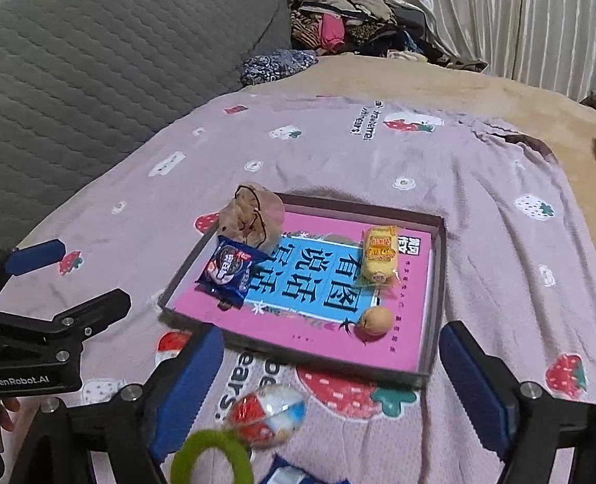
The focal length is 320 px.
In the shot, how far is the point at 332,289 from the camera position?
0.367 meters

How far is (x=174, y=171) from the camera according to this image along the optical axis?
0.606 m

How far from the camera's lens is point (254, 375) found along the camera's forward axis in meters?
0.303

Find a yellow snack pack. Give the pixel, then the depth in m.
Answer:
(379, 261), 0.352 m

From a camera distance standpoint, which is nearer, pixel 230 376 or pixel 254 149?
pixel 230 376

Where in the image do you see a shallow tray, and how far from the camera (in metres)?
(436,288), 0.336 metres

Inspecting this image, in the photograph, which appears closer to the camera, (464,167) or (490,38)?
(464,167)

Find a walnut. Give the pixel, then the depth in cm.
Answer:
[374, 320], 29.7 cm

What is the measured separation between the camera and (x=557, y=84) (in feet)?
5.431

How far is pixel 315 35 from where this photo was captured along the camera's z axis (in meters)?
1.446

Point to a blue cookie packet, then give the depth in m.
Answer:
(228,268), 0.373 m

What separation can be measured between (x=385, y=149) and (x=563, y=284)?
40.2cm

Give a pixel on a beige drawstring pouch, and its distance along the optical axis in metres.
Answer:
(251, 216), 0.424 metres

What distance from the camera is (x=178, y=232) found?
1.548ft

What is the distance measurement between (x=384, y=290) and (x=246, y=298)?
16.2cm

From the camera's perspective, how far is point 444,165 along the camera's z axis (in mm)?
515

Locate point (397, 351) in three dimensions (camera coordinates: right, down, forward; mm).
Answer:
(97, 111, 295)

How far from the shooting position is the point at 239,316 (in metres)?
0.356

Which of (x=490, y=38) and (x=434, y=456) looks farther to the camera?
(x=490, y=38)

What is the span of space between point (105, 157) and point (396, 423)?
85.6cm

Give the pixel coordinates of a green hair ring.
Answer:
(211, 470)

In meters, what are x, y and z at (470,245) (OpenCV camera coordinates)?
(0.228, 0.004, 0.379)

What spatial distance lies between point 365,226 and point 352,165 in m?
0.156
